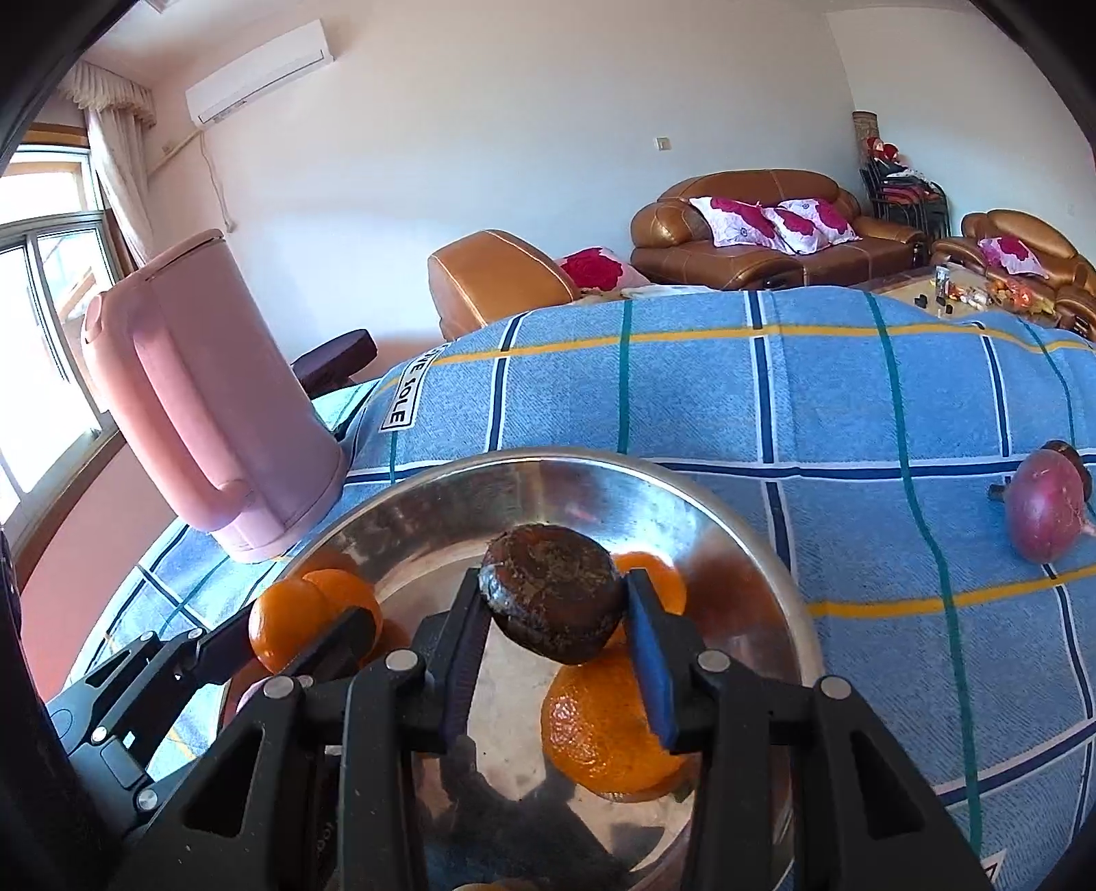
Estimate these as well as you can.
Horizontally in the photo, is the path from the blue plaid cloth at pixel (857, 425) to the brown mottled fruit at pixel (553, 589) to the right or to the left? left
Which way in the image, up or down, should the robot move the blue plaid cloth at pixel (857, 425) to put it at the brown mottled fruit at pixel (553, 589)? down
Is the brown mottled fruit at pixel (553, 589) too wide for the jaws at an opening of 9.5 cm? No.
